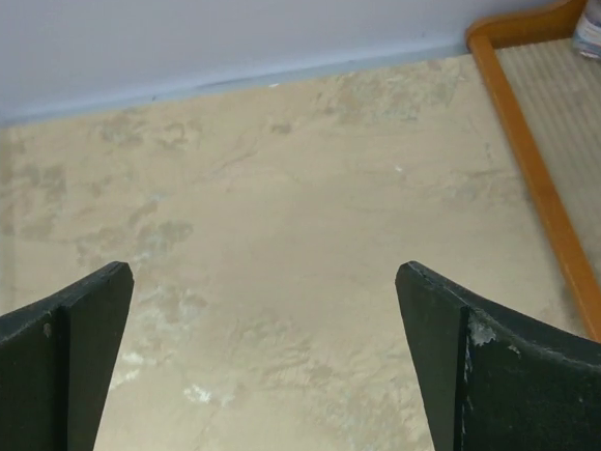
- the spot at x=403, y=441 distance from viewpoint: 34.4 centimeters
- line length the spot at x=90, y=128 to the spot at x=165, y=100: 9.9 centimeters
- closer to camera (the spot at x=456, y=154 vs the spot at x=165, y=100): the spot at x=456, y=154
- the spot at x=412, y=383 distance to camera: 36.2 centimeters
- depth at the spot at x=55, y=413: 9.4 centimeters
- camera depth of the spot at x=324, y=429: 35.3 centimeters
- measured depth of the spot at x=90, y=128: 53.5 centimeters
